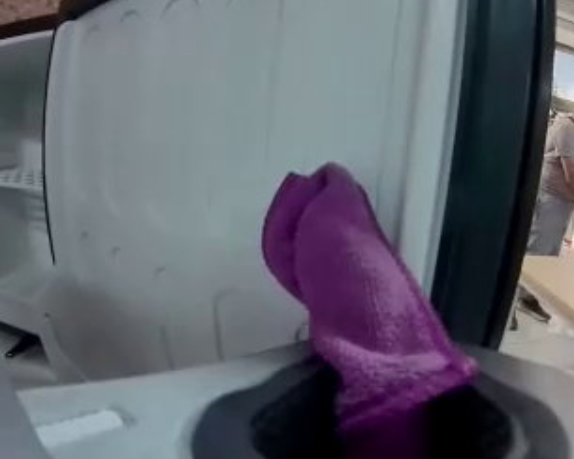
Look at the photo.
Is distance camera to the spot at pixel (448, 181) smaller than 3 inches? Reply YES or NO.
NO
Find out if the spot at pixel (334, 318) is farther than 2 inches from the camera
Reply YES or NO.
YES
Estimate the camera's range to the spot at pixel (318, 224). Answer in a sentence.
Relative to the camera, the spot at pixel (318, 224) sits at a depth of 4.4 inches.
